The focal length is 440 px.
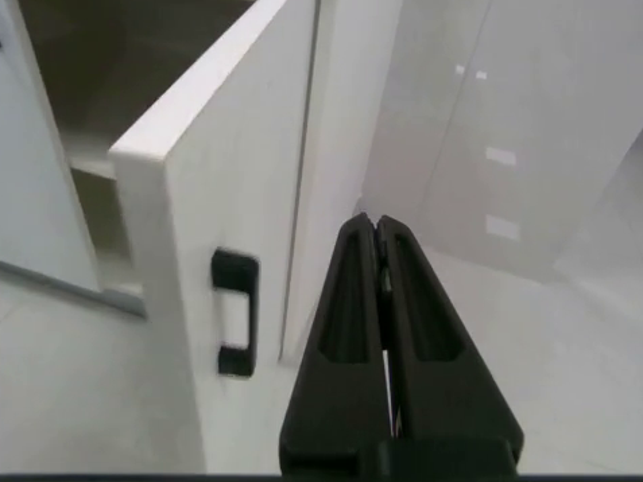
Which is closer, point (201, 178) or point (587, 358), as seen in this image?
point (201, 178)

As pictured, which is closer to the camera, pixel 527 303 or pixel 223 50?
pixel 223 50

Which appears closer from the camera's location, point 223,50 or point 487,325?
point 223,50

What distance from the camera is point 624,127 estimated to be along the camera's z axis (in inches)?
37.13

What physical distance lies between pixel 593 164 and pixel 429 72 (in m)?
0.460

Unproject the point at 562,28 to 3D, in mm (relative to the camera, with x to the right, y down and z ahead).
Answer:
(502, -442, 870)

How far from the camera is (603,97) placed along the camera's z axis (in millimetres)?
922

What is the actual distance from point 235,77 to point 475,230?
3.722 ft

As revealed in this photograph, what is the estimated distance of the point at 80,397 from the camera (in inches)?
32.37

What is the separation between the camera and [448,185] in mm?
1163

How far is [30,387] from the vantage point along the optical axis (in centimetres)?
83.2

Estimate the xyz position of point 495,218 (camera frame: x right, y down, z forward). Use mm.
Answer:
(484, -61, 1182)

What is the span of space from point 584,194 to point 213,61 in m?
1.131

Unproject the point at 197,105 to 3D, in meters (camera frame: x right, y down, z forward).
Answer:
(-0.045, -0.049, 0.160)

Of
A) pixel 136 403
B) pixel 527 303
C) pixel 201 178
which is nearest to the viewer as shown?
pixel 201 178

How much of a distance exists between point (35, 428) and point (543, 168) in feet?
3.961

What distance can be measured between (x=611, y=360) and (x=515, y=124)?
59.6 cm

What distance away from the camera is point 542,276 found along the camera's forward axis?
114.7 centimetres

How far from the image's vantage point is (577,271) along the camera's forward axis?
116.4 cm

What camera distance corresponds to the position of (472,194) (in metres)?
1.158

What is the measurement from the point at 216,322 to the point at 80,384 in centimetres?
76.0

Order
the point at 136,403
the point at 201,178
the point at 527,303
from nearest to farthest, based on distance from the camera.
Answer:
the point at 201,178, the point at 136,403, the point at 527,303

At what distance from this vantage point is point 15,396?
81.9 cm
